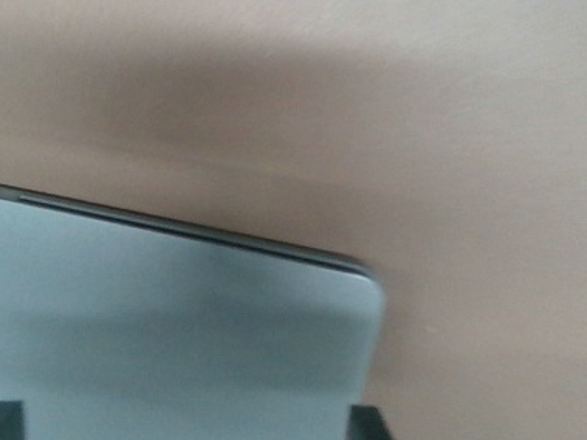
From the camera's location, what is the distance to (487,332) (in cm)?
22.0

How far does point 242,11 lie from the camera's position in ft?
0.617

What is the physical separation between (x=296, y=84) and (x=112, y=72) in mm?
61

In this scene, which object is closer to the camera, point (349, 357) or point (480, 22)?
point (480, 22)

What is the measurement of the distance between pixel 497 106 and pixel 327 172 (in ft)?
0.189

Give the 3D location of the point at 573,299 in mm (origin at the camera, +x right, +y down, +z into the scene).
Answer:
(95, 27, 216)

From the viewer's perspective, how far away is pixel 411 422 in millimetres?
231

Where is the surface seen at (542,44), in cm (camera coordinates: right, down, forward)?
(7.6, -5.4, 19.1)

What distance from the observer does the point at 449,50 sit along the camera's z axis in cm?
19.2

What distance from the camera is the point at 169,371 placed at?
0.705 ft

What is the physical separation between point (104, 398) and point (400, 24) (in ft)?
0.549

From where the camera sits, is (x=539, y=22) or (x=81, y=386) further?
(x=81, y=386)

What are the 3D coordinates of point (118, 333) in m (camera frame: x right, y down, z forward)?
(-0.063, 0.041, 0.211)

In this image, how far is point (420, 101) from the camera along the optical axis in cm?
19.6

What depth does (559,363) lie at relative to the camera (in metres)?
0.223

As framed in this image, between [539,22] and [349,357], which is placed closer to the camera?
[539,22]

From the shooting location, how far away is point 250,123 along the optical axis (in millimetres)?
198

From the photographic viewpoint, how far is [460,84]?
0.638ft

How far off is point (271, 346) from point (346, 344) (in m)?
0.026

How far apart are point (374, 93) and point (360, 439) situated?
0.352 feet

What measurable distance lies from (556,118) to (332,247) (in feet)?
0.270
